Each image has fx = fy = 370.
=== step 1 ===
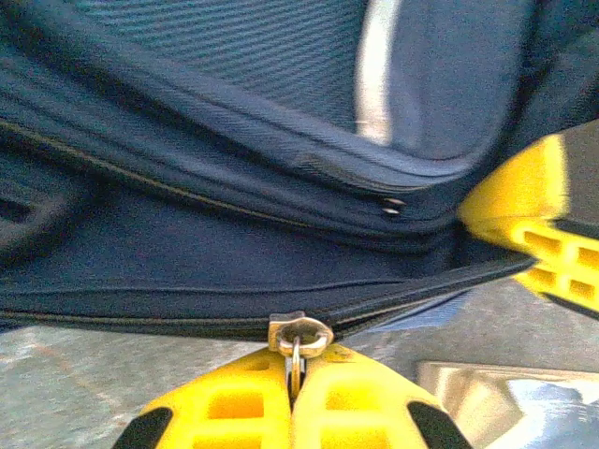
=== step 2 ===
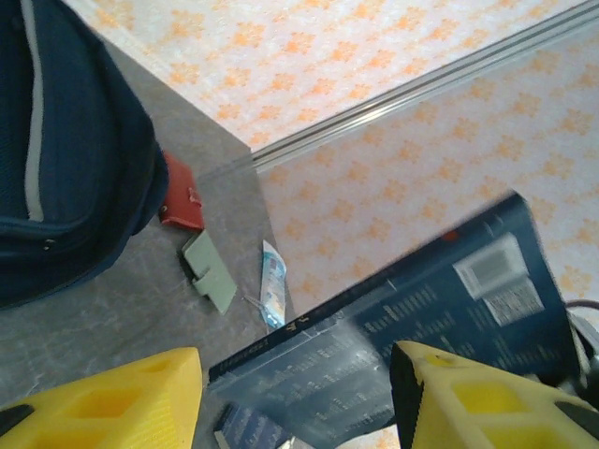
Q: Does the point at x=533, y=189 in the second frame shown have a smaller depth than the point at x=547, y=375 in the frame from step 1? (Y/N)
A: N
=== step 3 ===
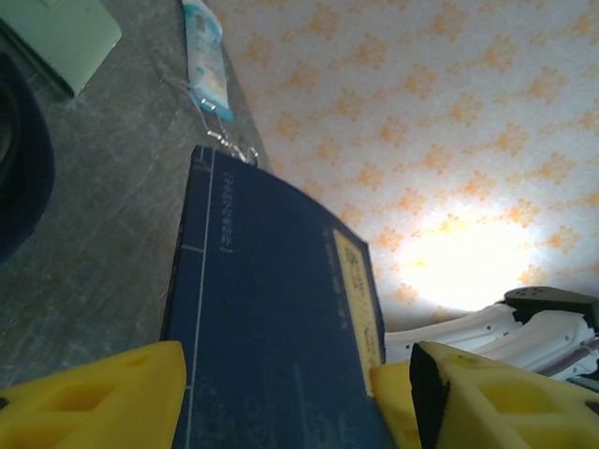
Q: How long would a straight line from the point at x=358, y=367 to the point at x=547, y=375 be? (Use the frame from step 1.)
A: 15 centimeters
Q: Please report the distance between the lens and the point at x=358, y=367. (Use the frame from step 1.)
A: 8 centimeters
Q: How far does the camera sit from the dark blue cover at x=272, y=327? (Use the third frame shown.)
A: 12 centimeters
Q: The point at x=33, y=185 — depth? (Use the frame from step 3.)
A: 21 centimeters
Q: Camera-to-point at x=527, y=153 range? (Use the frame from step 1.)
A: 12 centimeters
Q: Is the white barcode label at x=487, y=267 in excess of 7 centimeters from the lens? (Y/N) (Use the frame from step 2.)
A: Y
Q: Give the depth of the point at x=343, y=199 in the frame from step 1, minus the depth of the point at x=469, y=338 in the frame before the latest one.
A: -6 centimeters
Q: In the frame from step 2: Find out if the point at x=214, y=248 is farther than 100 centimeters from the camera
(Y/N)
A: N
